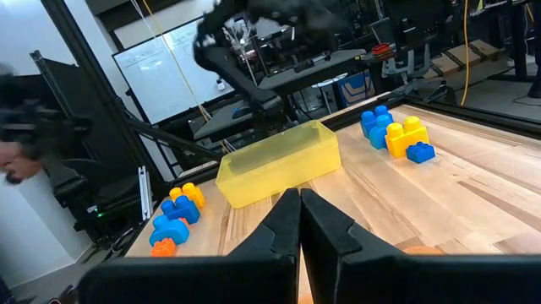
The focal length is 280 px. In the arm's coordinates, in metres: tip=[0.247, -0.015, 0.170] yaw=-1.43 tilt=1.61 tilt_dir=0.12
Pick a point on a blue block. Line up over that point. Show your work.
Blue block: at (419, 152)
Spot straight below the gripper: below the image
Offset right in the image ≈ 0.184 m
Offset up in the image ≈ 0.331 m
Image right, in the arm's axes = (cos(yaw), sin(yaw)) = (cos(-1.43), sin(-1.43)) = (0.140, -0.990)
Image up, in the arm's axes = (-sin(yaw), cos(yaw)) = (0.990, 0.140)
Move = offset right × image right + offset up × image up = 0.184 × (0.140, -0.990) + 0.331 × (0.990, 0.140) = (0.353, -0.136) m
New position = tip + move = (0.247, -0.015) + (0.353, -0.136) = (0.600, -0.151) m
Distance to move = √(0.353² + (-0.136)²) = 0.378 m
Lined up already (within 0.02 m)? 0.378 ≥ 0.02, so no
